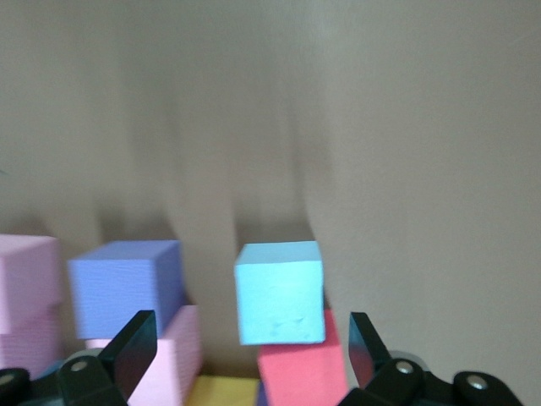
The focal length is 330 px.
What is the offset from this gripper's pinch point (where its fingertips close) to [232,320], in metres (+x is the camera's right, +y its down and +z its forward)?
(-0.027, 0.042, 0.135)

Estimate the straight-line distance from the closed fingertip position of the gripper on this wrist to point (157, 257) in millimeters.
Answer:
110

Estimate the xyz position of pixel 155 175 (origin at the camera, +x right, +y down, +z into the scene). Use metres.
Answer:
(-0.102, -0.027, 0.284)

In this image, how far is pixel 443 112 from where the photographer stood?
261 millimetres

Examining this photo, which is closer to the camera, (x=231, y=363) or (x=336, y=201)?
(x=336, y=201)

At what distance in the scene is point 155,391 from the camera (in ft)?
0.806

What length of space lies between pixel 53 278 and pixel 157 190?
0.413 feet

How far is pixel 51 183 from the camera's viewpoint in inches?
11.45

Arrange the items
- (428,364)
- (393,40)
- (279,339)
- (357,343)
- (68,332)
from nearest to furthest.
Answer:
1. (357,343)
2. (279,339)
3. (393,40)
4. (428,364)
5. (68,332)

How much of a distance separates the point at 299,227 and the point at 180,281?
0.372 feet

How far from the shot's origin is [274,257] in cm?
24.0

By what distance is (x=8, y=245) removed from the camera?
269 mm

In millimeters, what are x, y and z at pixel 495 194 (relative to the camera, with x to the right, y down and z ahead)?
(184, -10, 268)

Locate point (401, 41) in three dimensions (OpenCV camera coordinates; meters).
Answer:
(0.101, -0.130, 0.256)

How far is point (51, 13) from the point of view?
10.60 inches

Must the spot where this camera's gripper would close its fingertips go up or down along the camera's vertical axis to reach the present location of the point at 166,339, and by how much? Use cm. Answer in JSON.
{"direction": "down", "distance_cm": 3.6}

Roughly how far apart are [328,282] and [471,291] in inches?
4.84

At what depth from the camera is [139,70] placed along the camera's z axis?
0.272 metres

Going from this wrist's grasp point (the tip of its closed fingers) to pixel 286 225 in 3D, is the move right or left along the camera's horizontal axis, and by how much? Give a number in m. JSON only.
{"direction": "right", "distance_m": 0.022}

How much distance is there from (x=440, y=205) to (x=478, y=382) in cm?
20.2

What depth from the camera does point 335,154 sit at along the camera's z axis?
0.891 feet

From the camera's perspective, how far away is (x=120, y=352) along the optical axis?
117 mm

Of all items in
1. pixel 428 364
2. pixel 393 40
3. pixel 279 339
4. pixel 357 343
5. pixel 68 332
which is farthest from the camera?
pixel 68 332

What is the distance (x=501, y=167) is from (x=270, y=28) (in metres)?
0.219

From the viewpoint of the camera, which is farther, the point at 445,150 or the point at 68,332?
the point at 68,332

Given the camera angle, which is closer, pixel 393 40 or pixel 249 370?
pixel 393 40

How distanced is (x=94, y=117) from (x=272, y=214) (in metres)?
0.175
